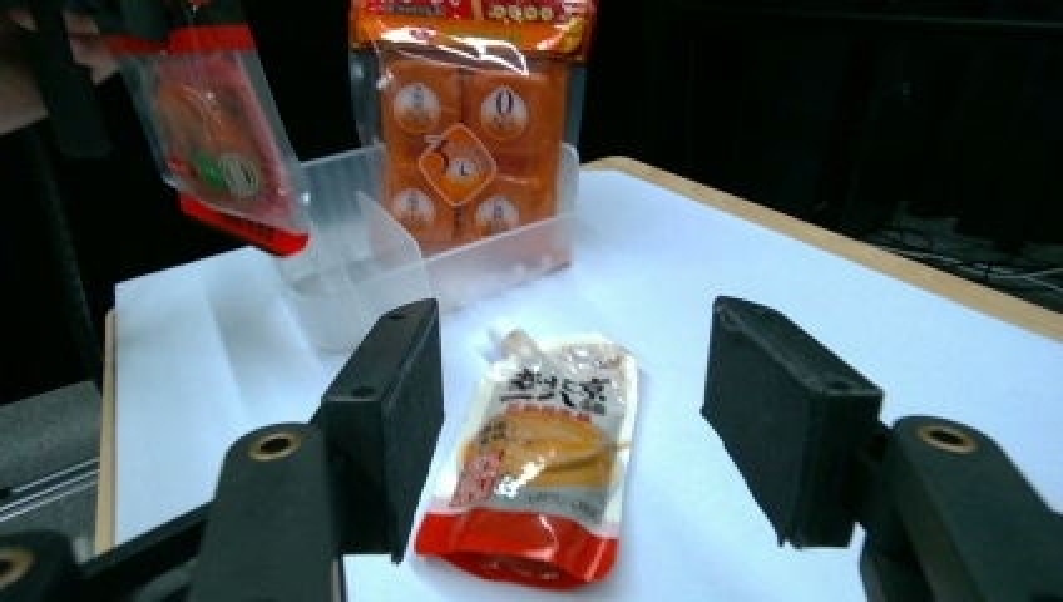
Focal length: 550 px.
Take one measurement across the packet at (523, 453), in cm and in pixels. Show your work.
True size ≈ 8.8 cm
Edge pixels: (457, 442), (625, 470)
Size in pixels = √((625 − 457)² + (470 − 442)²) = 170 px
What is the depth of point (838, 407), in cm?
6.9
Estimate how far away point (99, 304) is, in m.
1.104
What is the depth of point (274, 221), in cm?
24.6
